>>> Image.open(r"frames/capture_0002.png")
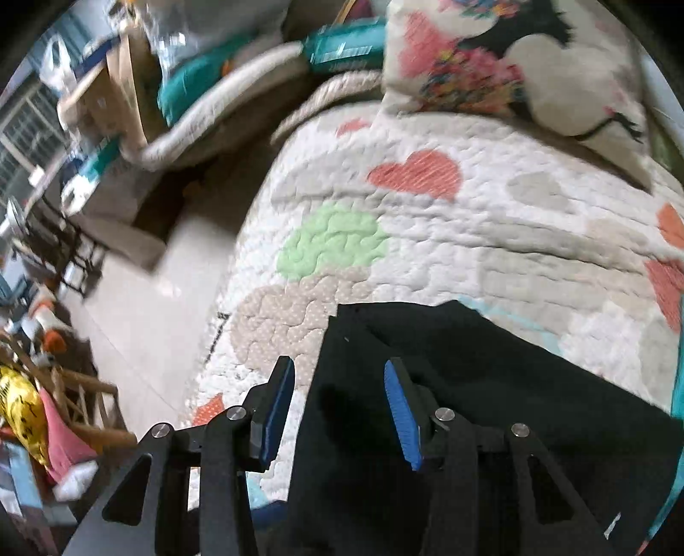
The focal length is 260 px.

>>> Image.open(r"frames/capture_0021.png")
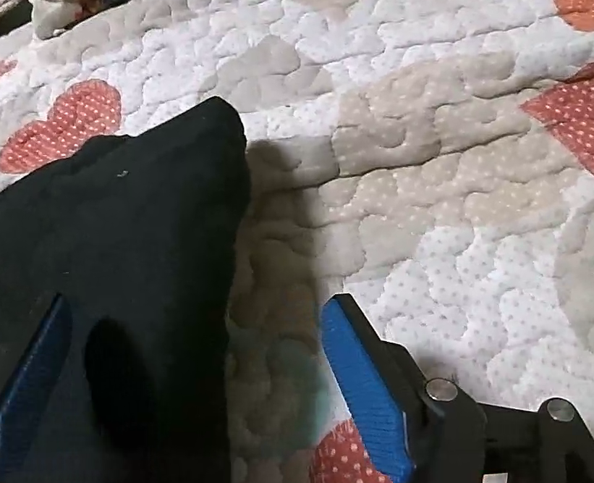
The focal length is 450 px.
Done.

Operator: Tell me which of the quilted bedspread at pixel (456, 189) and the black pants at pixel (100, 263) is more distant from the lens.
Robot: quilted bedspread
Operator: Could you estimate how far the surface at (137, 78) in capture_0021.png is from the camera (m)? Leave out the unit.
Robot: 0.244
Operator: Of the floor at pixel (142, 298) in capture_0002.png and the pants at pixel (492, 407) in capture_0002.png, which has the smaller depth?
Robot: pants
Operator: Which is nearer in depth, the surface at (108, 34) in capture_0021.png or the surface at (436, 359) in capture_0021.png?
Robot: surface at (436, 359) in capture_0021.png
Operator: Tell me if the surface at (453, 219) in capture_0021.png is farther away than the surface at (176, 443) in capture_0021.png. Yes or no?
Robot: yes
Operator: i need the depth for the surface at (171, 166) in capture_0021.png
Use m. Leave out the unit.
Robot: 0.147
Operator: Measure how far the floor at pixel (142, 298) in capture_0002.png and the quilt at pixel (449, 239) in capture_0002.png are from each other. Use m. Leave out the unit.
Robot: 1.130
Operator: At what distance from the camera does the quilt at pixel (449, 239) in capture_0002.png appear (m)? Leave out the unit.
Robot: 0.203
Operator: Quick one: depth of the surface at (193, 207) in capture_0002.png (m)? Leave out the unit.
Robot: 0.975
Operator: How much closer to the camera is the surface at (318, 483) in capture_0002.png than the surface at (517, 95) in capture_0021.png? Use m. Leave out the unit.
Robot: 0.041
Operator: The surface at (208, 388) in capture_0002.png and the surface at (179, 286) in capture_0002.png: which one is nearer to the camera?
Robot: surface at (208, 388) in capture_0002.png
